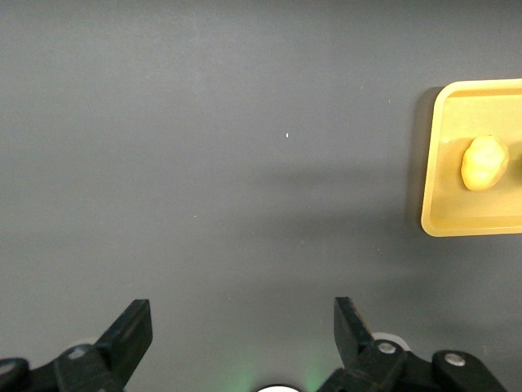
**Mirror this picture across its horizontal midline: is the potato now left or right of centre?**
Right

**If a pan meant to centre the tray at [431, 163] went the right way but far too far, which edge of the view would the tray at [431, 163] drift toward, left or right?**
Left

